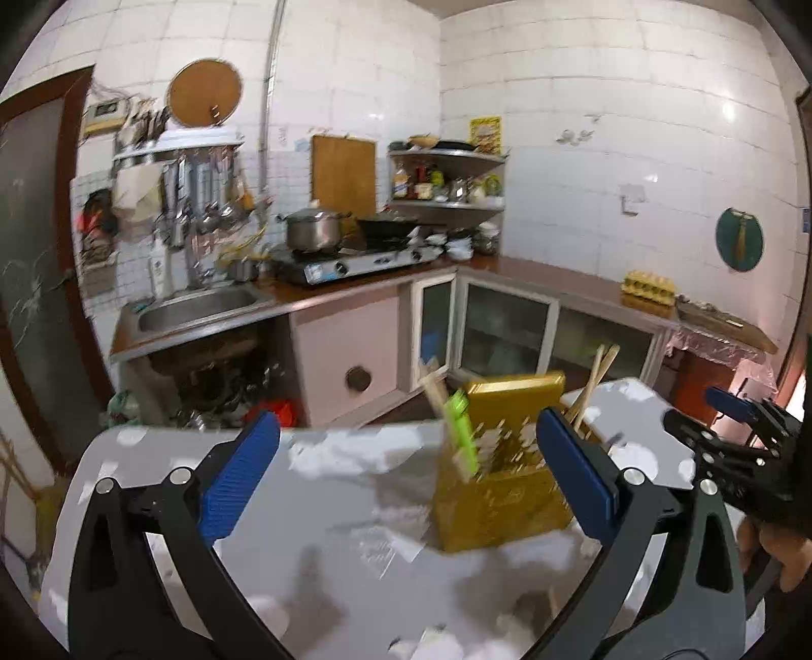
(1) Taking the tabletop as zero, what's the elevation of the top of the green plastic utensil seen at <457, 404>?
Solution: 15.2 centimetres
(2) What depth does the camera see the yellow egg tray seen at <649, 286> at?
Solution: 113.9 centimetres
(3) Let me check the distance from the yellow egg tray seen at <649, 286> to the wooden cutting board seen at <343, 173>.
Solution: 165.8 centimetres
